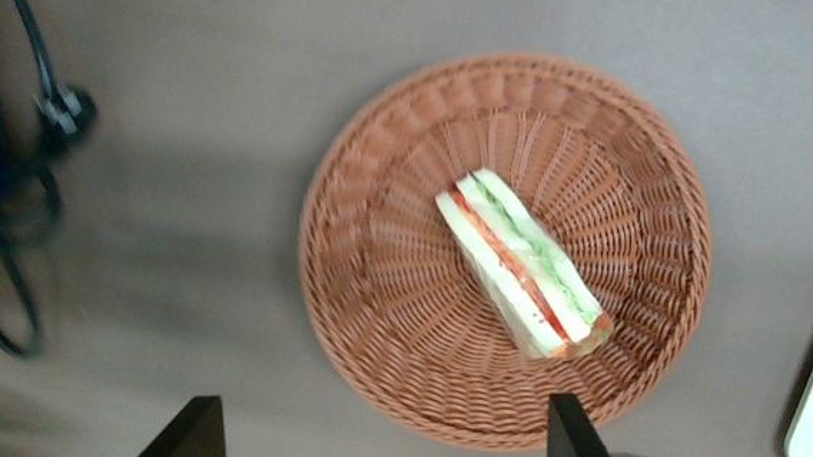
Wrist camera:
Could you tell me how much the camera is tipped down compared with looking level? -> about 75°
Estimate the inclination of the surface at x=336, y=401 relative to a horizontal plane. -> about 0°
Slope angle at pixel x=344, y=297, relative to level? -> about 62°
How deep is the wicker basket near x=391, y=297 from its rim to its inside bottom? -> about 1.7 inches
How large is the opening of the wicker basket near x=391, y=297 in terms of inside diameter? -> about 10.9 inches
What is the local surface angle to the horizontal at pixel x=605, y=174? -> about 8°
